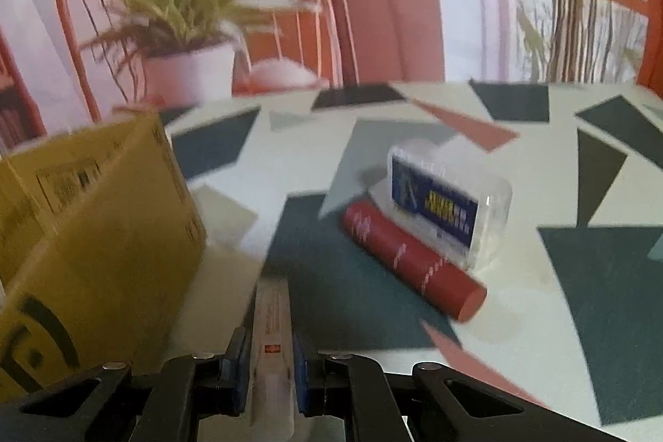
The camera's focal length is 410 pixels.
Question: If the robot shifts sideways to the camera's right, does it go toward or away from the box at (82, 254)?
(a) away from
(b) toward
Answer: a

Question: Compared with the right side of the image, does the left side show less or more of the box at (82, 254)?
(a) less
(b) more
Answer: b

